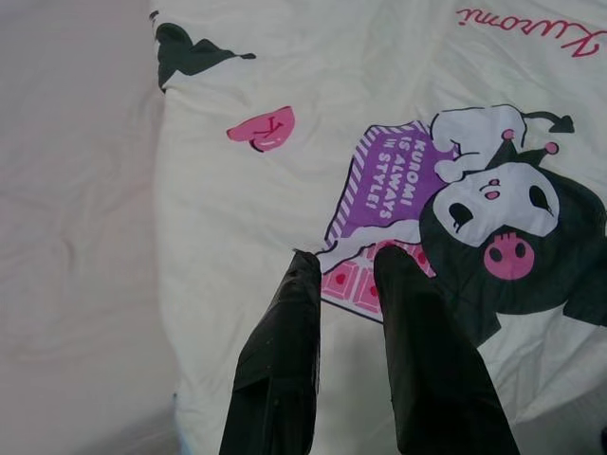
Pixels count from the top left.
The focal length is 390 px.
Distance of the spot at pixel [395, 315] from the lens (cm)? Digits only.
8.2
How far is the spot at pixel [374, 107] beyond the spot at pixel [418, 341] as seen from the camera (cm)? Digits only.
30.0
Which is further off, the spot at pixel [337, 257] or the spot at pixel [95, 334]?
spot at pixel [95, 334]
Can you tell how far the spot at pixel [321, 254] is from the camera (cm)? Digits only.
31.4
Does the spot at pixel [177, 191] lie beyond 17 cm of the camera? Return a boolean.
true
